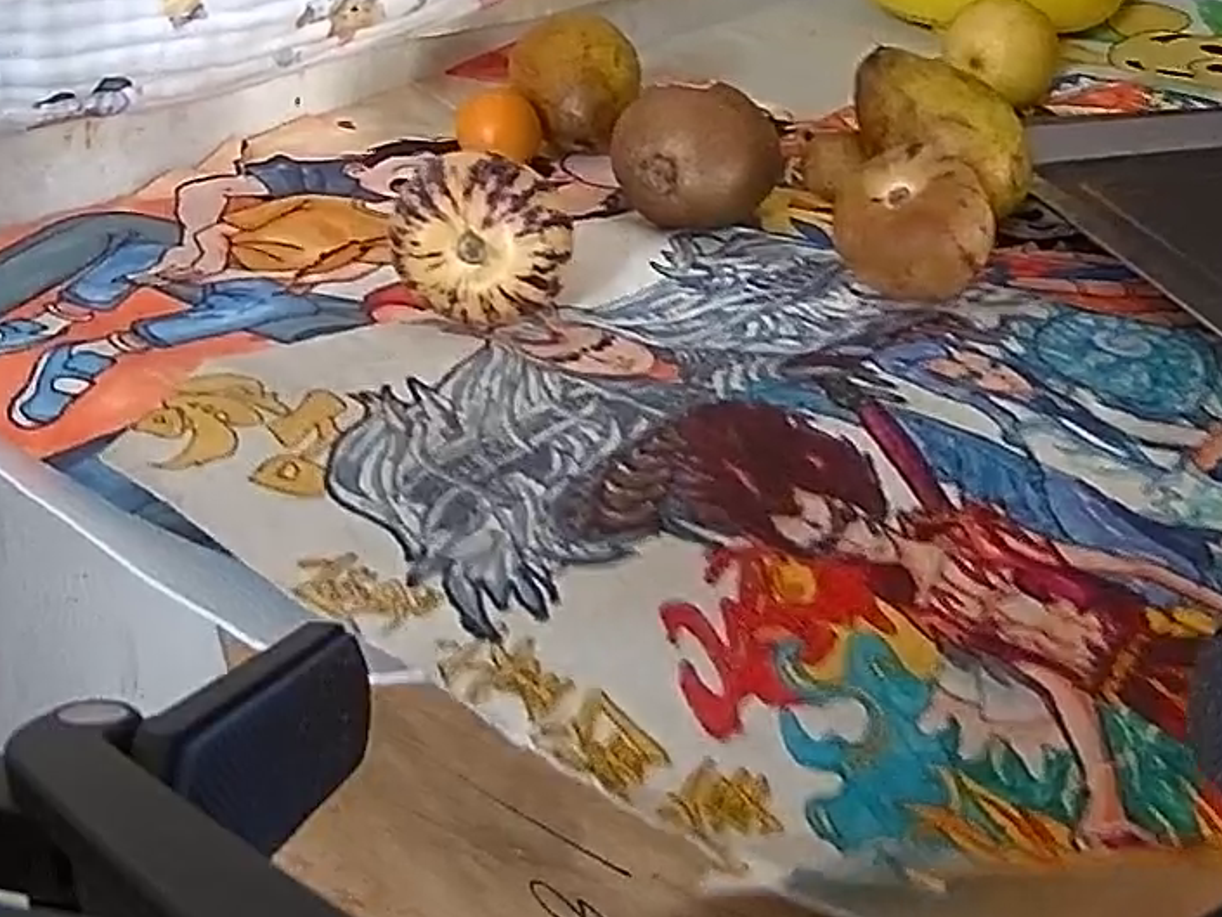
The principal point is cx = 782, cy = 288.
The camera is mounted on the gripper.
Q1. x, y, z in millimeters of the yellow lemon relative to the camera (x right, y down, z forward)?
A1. (102, -127, 565)

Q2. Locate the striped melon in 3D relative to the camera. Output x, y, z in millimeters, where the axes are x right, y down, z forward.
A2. (-82, -23, 346)

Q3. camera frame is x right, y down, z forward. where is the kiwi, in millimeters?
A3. (-27, -53, 412)

